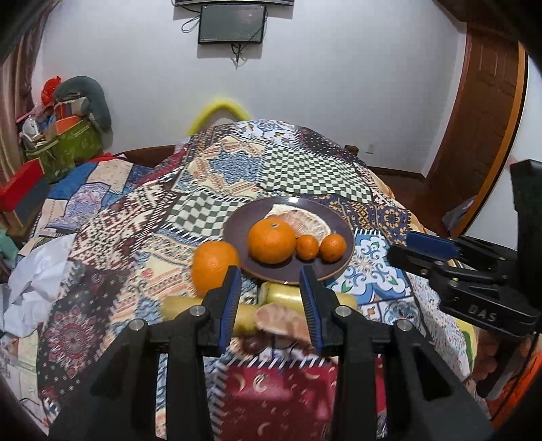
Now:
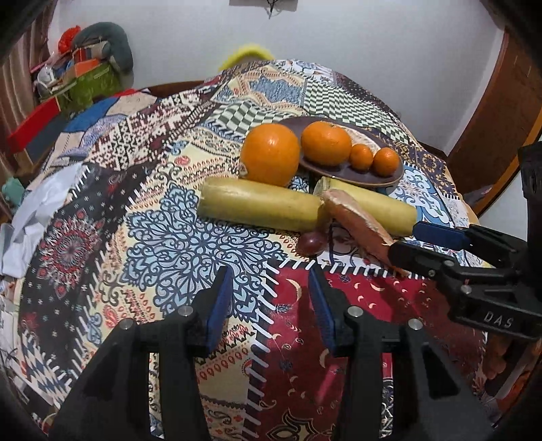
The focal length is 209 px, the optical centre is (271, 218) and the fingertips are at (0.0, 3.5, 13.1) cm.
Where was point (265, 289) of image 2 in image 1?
[216, 383]
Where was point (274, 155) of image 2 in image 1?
[214, 277]
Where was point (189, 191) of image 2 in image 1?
[156, 302]
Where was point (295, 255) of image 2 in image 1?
[241, 354]
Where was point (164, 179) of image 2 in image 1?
[135, 292]
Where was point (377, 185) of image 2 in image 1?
[320, 280]
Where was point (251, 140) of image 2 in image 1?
[196, 265]
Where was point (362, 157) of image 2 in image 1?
[307, 250]
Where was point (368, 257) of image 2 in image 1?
[308, 348]
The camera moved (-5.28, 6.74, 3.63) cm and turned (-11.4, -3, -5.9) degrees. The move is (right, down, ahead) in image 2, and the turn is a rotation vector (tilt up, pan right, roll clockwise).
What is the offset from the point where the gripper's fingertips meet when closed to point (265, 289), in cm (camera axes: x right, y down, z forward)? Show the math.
Match in image 1: (216, 383)
Lens distortion: too large to triangulate
Depth ≈ 14.1 cm
Right of the camera = (x - centre x) × depth / focal length = (265 - 271) × 14.1 / 209 = -0.4 cm
Down from the camera = (y - centre y) × depth / focal length = (289 - 218) × 14.1 / 209 = 4.8 cm
Offset = (right, down, depth) - fingertips = (-0.4, 4.8, 14.1) - (0.0, 3.5, 13.1) = (-0.4, 1.3, 1.0) cm
Between the fingers? maybe
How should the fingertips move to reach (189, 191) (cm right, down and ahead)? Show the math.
Match in image 1: (156, 302)
Lens distortion: too large to triangulate
Depth ≈ 18.7 cm
Right of the camera ≈ -7.8 cm
Down from the camera ≈ -2.6 cm
Offset = (right, down, depth) - fingertips = (-7.8, -2.6, 18.7) - (0.0, 3.5, 13.1) = (-7.8, -6.1, 5.6) cm
Between the fingers? no
